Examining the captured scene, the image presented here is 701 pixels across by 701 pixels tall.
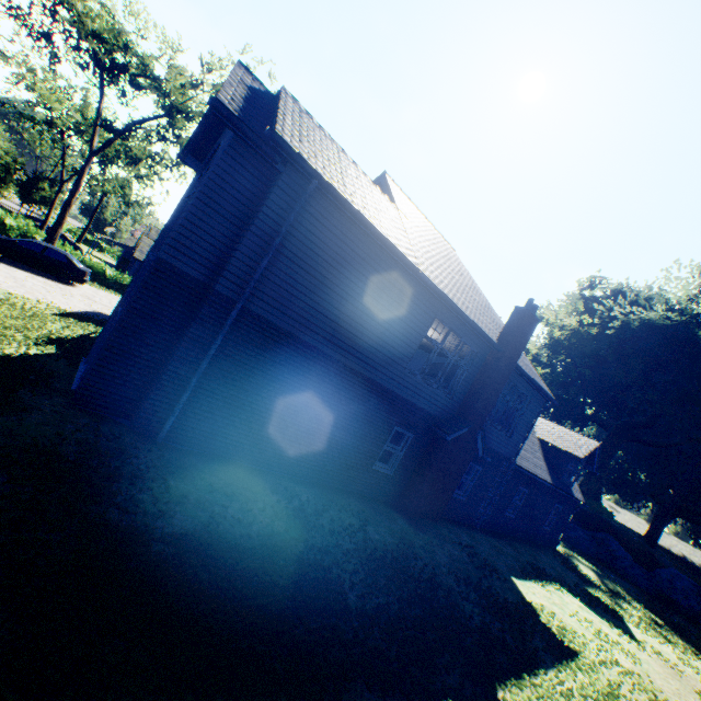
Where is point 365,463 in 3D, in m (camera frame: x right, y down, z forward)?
(0.48, 3.69, 11.42)

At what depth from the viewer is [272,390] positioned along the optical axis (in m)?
8.98

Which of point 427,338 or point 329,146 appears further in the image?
point 427,338

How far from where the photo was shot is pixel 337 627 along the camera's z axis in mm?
5527

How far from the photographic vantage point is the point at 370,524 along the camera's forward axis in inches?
376

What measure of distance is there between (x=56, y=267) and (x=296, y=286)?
59.8ft

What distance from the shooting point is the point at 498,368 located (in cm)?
1290

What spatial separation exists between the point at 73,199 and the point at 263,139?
85.0 feet

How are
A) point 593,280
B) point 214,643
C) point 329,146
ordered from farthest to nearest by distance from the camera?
point 593,280 > point 329,146 > point 214,643

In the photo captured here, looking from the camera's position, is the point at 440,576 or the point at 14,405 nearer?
the point at 14,405

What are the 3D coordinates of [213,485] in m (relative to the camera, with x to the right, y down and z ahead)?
(-2.73, 2.69, 6.96)

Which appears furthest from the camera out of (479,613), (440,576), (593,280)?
(593,280)

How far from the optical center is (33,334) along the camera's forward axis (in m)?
10.3

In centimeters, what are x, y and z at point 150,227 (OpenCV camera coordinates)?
(-2593, -1599, 4547)

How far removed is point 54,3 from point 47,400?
31.0m

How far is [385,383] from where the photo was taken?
11.0 meters

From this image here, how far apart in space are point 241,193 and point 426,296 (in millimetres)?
5985

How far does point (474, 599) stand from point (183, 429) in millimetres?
8504

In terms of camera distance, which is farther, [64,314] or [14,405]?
[64,314]

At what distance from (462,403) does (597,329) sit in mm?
36217

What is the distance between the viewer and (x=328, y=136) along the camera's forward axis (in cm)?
1053

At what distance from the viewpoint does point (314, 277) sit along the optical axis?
28.8 ft

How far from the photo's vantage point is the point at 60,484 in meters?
5.21
